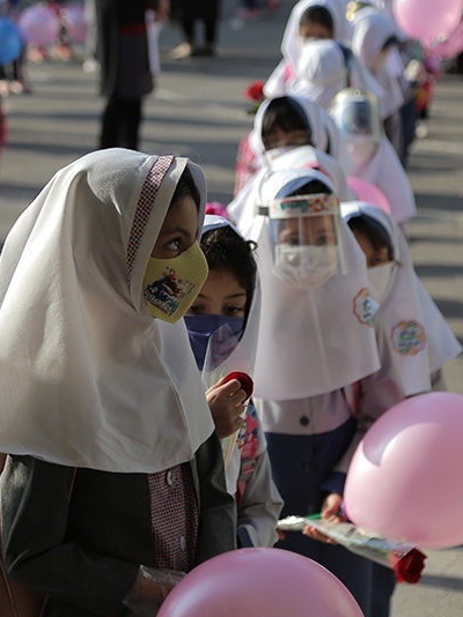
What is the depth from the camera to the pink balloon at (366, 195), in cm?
625.0
